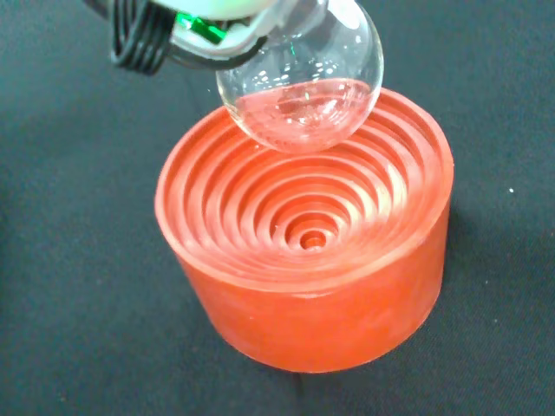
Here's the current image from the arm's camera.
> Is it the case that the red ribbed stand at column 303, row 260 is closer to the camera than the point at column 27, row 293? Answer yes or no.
Yes
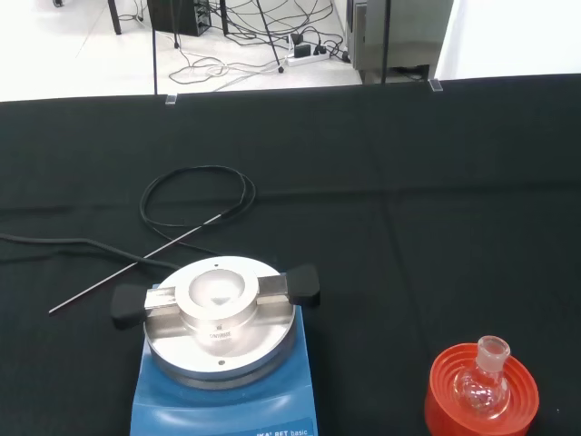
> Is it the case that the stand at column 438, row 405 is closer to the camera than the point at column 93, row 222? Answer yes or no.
Yes
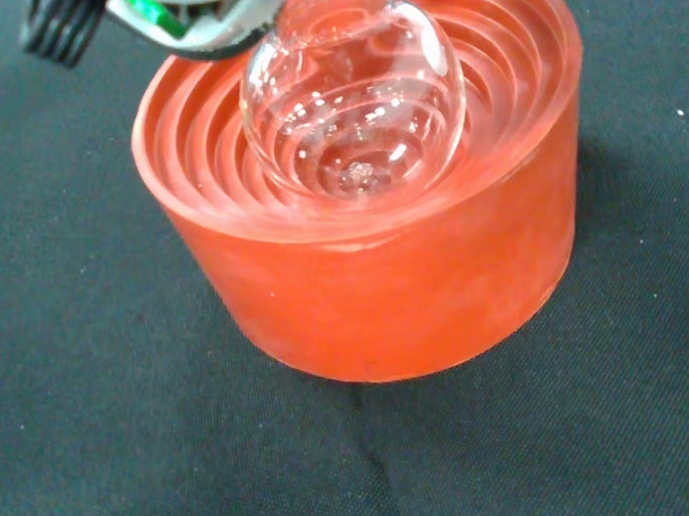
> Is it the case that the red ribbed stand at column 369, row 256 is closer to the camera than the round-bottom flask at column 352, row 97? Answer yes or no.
Yes
